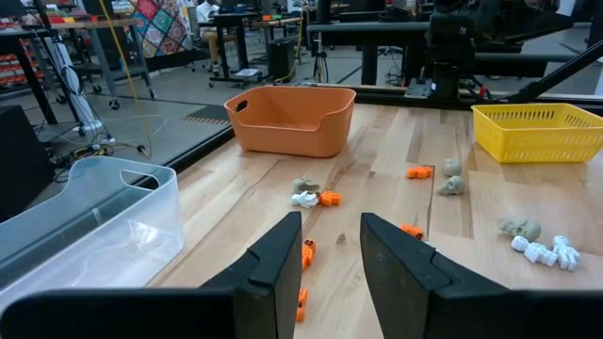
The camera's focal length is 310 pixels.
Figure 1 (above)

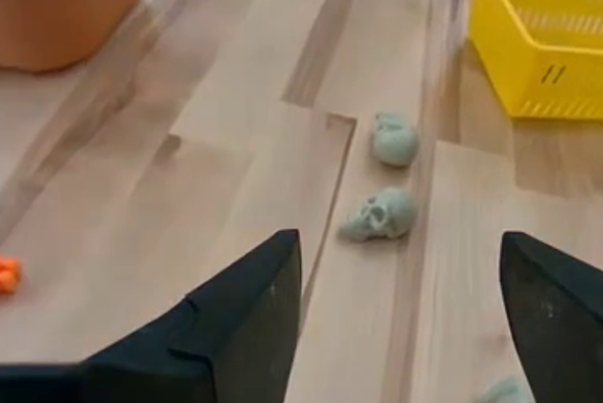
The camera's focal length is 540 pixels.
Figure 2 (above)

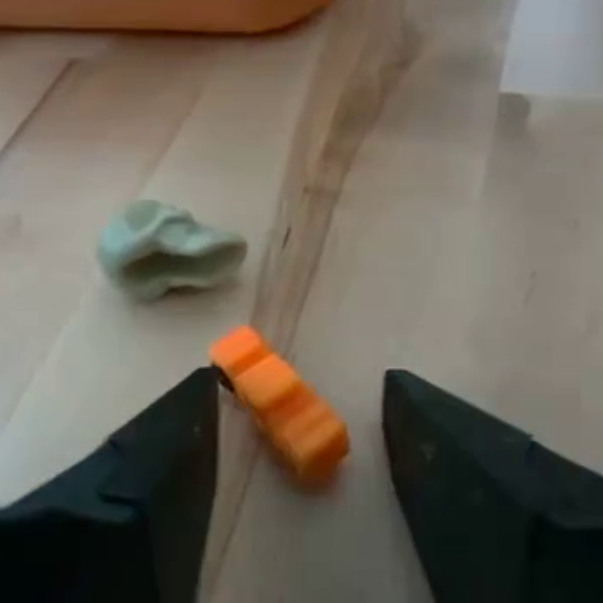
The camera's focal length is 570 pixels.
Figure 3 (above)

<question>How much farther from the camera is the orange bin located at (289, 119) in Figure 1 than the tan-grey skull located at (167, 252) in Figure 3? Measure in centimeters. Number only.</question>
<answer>47.5</answer>
